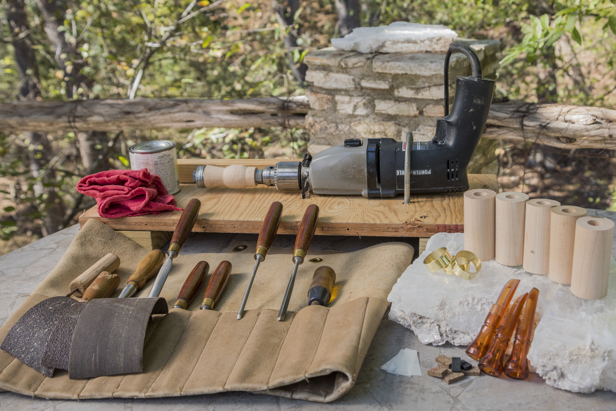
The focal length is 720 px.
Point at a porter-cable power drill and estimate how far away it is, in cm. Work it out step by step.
Position in the image: (382, 154)
Edges: (200, 186), (483, 124)
Size in pixels = sqrt((483 - 200)^2 + (186 - 124)^2) = 290 px
Physical size ≈ 40.9 cm
Depth = focal length * physical size / size in pixels = 720 * 40.9 / 290 = 101.5 cm
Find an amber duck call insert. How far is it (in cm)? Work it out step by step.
Position in the image: (522, 340)
Edges: (514, 377), (535, 288)
Size in pixels = sqrt((535 - 514)^2 + (377 - 288)^2) = 91 px
Physical size ≈ 9.6 cm
Depth = focal length * physical size / size in pixels = 720 * 9.6 / 91 = 76.0 cm
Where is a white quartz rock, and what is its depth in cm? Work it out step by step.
Position in the image: (398, 39)
Edges: (331, 41), (457, 36)
Size in pixels = sqrt((457 - 331)^2 + (41 - 36)^2) = 126 px
Physical size ≈ 22.1 cm
Depth = focal length * physical size / size in pixels = 720 * 22.1 / 126 = 126.3 cm
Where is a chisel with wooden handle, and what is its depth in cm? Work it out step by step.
Position in the image: (263, 246)
Edges: (238, 318), (278, 201)
Size in pixels = sqrt((278 - 238)^2 + (318 - 201)^2) = 124 px
Physical size ≈ 16.1 cm
Depth = focal length * physical size / size in pixels = 720 * 16.1 / 124 = 93.5 cm
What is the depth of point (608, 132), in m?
1.241
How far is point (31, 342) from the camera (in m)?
0.799
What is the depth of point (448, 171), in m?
1.017
